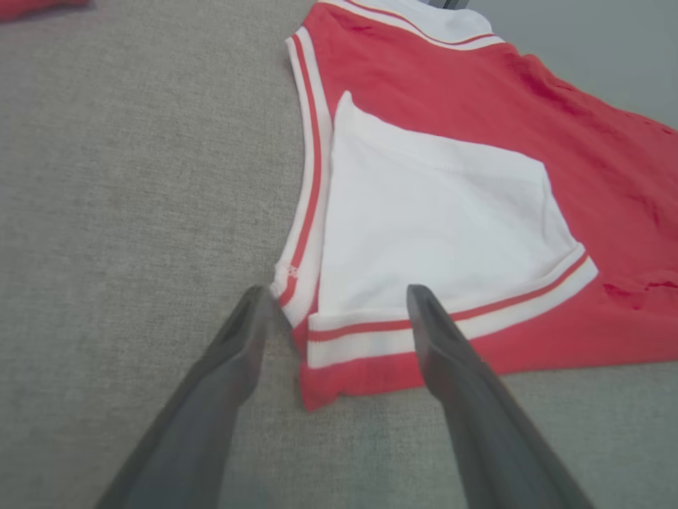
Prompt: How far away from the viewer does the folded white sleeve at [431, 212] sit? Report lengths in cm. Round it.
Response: The depth is 16cm.

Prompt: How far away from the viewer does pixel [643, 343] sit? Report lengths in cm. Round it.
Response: The depth is 17cm.

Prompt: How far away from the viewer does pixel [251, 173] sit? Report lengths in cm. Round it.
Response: The depth is 15cm.

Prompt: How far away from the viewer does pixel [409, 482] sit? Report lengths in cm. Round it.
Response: The depth is 12cm.

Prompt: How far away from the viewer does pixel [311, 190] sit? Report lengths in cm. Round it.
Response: The depth is 15cm.

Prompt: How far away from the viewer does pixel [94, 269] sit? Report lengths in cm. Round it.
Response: The depth is 12cm.

